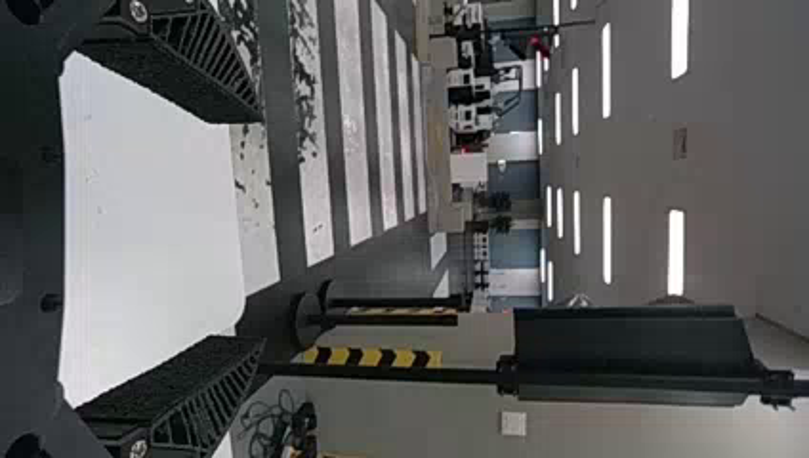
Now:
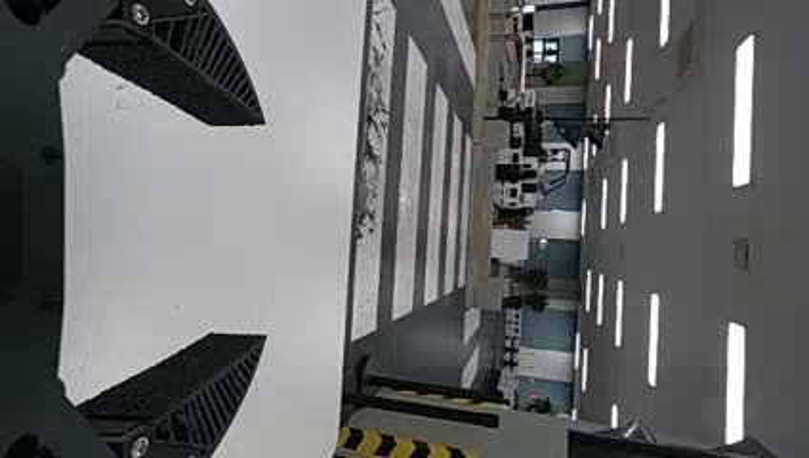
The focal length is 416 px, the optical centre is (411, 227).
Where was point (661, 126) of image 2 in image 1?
[606, 28]
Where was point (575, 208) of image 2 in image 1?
[532, 128]
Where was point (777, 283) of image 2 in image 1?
[710, 165]
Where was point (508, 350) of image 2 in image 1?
[478, 272]
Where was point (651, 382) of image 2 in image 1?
[607, 280]
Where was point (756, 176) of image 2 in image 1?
[691, 63]
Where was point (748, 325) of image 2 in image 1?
[687, 209]
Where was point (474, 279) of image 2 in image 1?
[435, 204]
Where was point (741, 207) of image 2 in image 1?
[679, 97]
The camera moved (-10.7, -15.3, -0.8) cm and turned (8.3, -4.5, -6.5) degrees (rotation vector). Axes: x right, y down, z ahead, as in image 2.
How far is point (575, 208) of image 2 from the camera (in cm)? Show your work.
Match in image 1: (532, 128)
Lens distortion: small
With the camera's turn undone = (532, 128) rotated by (-8.3, 4.5, 6.5) degrees = (572, 204)
Disparity in y = 204 − 208 = -4 px, too small to triangulate
Depth ≈ 1130.3 cm
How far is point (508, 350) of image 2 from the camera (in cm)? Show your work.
Match in image 1: (478, 272)
Lens distortion: small
With the camera's turn undone = (478, 272) rotated by (-8.3, 4.5, 6.5) degrees = (505, 345)
Disparity in y = 345 − 350 = -5 px, too small to triangulate
Depth ≈ 1286.0 cm
